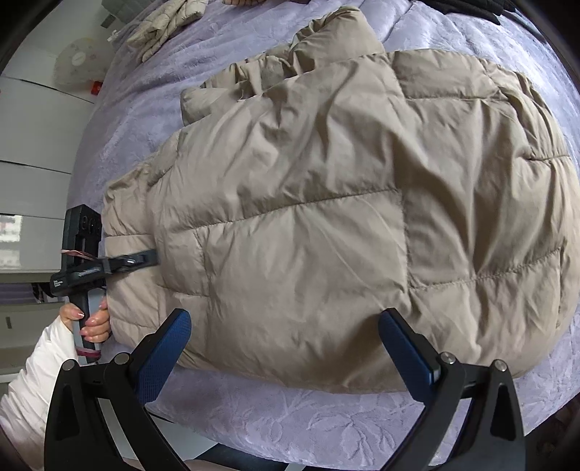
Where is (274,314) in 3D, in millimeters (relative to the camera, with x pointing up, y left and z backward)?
(-43, 6, -135)

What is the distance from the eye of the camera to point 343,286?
0.392 ft

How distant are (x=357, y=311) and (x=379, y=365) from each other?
4.0 centimetres

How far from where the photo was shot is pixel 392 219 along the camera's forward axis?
0.110 meters

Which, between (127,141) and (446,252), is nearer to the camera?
(446,252)

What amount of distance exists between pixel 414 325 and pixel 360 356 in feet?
0.122

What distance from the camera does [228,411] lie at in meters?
0.204

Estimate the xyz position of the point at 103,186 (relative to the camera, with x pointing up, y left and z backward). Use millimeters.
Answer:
(162, 493, -441)

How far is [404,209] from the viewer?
10.7cm

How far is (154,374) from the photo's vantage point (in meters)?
0.066

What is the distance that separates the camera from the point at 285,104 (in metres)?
0.132

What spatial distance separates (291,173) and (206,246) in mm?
82

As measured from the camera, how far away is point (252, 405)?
0.641ft

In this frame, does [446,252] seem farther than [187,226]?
No

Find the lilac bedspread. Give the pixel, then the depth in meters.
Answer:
[290,416], 0.179 meters

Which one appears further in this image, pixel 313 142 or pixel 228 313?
pixel 228 313

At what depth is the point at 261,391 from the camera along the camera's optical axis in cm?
19.7

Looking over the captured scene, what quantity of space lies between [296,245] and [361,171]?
57mm
